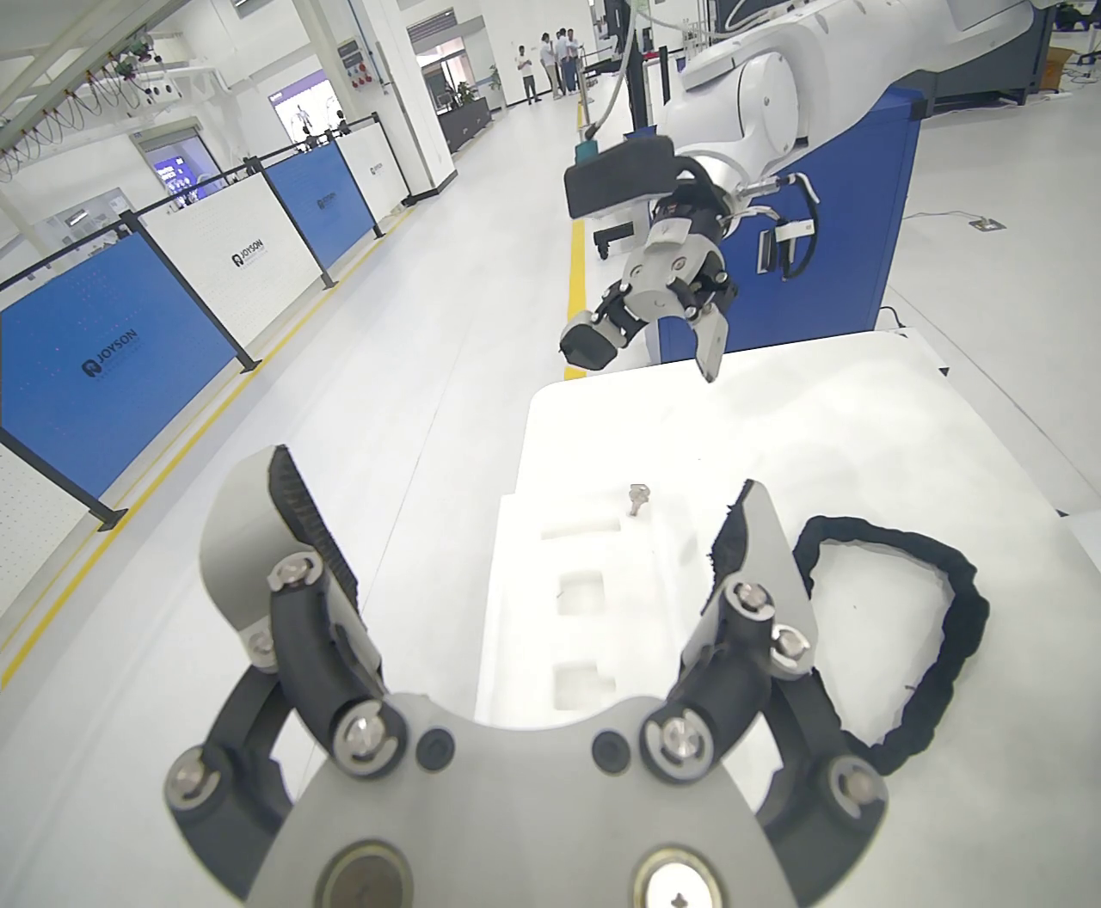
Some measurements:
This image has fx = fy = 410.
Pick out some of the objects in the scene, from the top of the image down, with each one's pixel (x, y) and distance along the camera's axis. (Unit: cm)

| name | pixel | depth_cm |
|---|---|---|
| wall display screen | [310, 104] | 501.4 |
| white barrier panel | [371, 162] | 464.7 |
| wall display screen | [175, 174] | 458.6 |
| blue cabinet | [860, 177] | 91.1 |
| blue barrier panel | [316, 187] | 384.2 |
| white barrier panel | [236, 245] | 300.0 |
| small metal key | [639, 493] | 48.5 |
| white foam tray | [593, 605] | 41.9 |
| black fabric loop | [964, 620] | 32.1 |

